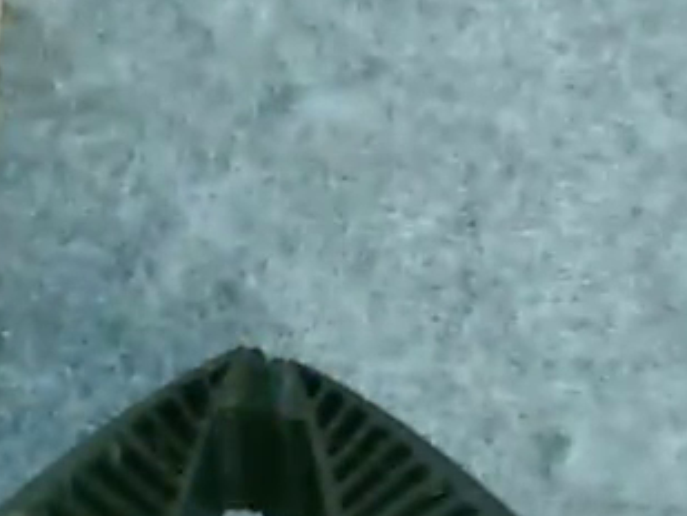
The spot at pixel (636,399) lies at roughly 6in from the camera.
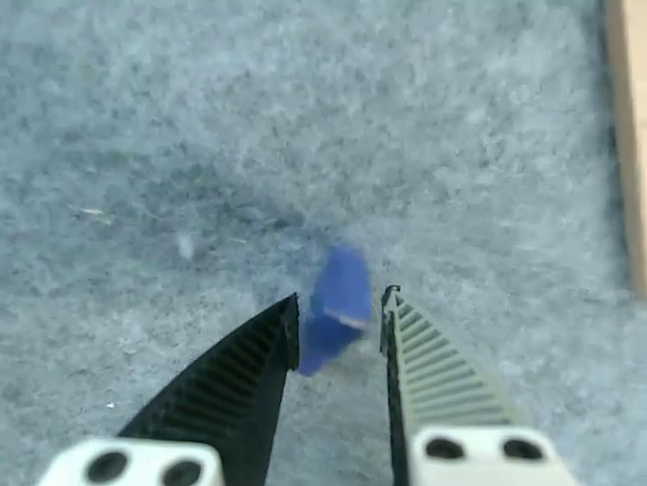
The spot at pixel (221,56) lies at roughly 4in from the camera.
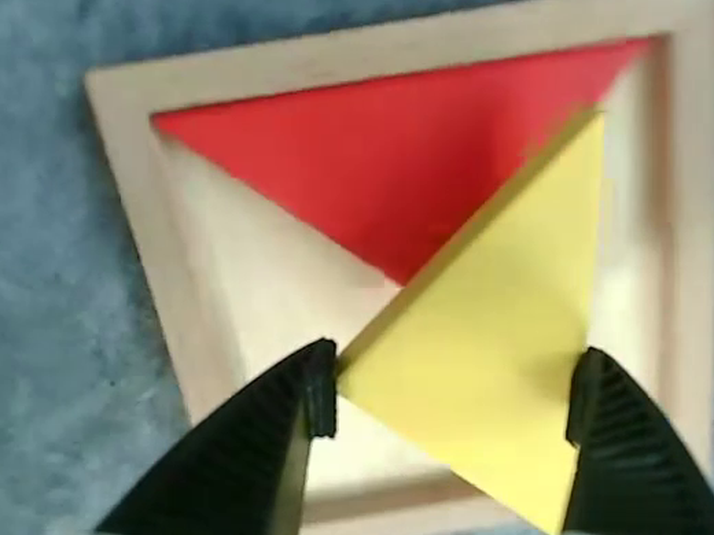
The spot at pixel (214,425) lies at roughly 4in from the camera.
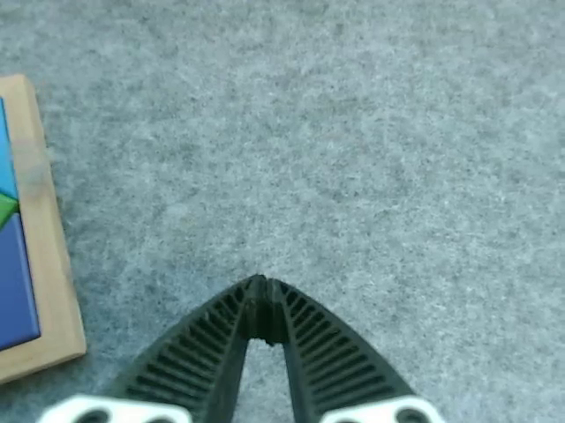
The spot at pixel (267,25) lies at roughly 8in from the camera.
